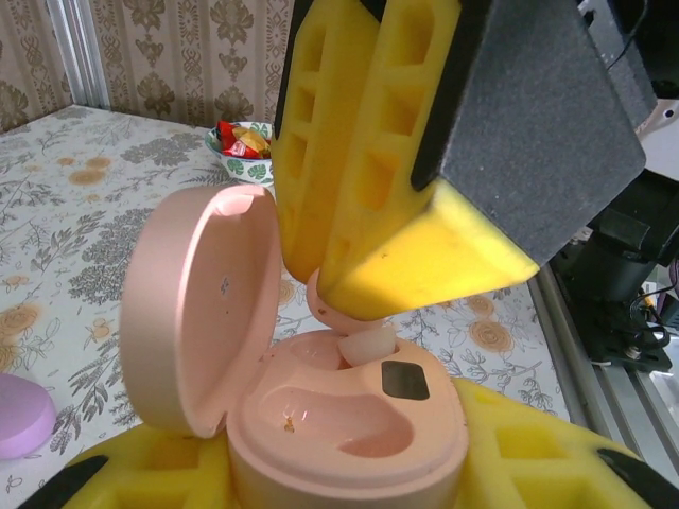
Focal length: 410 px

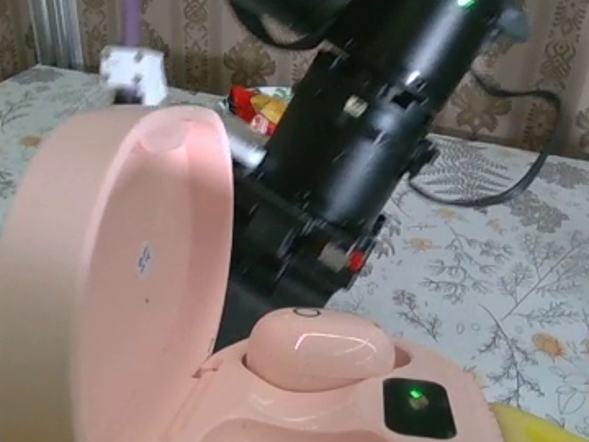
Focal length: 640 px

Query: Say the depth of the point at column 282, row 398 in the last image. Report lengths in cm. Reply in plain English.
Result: It's about 7.9cm away.
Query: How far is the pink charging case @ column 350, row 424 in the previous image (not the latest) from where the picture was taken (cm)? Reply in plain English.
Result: Close to 6.9cm.
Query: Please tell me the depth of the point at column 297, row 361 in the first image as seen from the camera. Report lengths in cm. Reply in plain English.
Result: 8.3cm, roughly.
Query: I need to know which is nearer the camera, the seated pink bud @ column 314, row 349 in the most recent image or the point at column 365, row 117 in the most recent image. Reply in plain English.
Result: I'd say the seated pink bud @ column 314, row 349 in the most recent image.
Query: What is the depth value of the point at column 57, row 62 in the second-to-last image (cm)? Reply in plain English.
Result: The point at column 57, row 62 in the second-to-last image sits about 65.8cm away.
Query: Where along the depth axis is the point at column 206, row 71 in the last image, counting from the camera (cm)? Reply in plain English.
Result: Looks like 80.7cm.
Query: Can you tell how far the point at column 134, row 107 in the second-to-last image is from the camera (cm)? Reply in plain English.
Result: Depth: 73.6cm.
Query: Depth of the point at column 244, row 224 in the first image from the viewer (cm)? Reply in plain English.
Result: About 7.4cm from the camera.
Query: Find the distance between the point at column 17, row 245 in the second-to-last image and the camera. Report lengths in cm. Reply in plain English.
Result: Close to 39.0cm.
